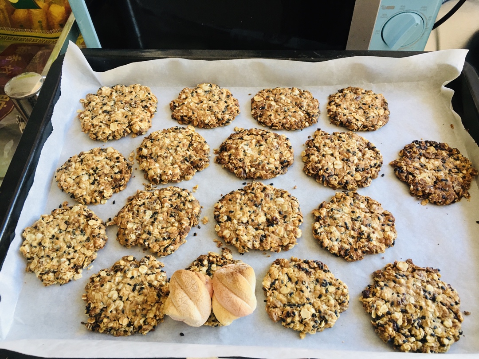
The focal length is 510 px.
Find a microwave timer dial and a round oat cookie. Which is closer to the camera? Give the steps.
Microwave timer dial: at (402, 29), depth ≈ 51.1 cm
Round oat cookie: at (413, 307), depth ≈ 40.4 cm
Comparison: 40.4 < 51.1
Answer: round oat cookie
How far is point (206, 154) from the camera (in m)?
0.500
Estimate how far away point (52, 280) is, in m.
0.420
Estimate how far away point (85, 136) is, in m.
0.516
